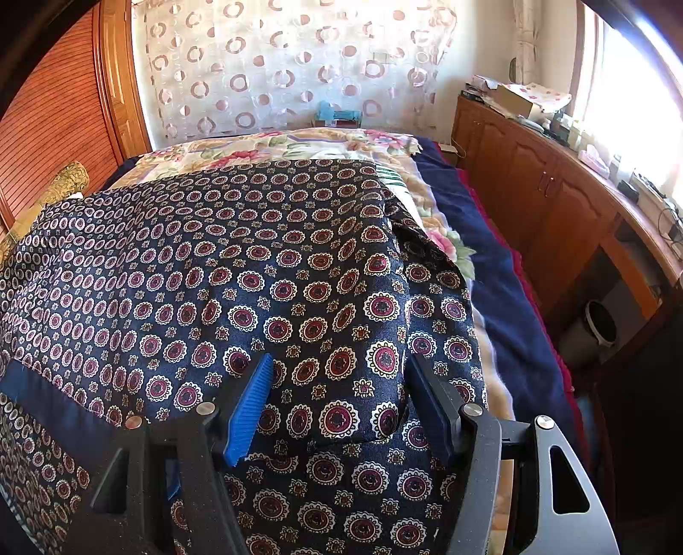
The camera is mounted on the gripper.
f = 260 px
how much further back is the spot at pixel <329, 83> compared to the spot at pixel <289, 145>
Answer in meters. -> 0.39 metres
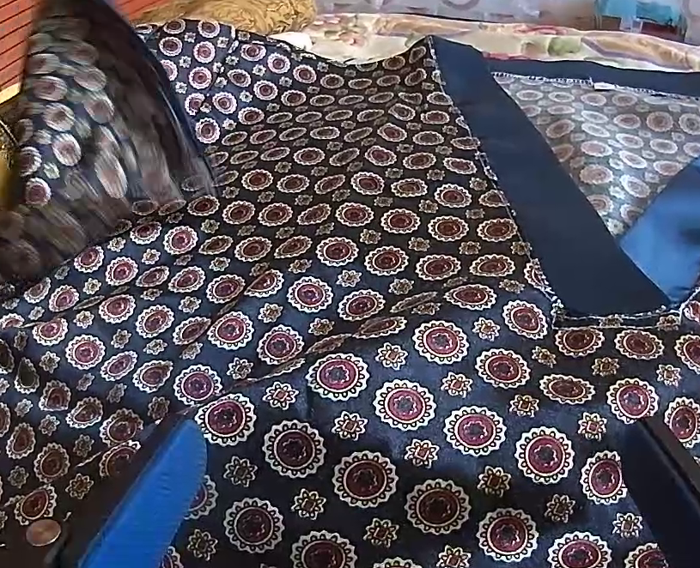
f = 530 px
how much further back is the spot at pixel <152, 236> compared to the spot at pixel <234, 345>
Answer in meters. -> 0.06 metres
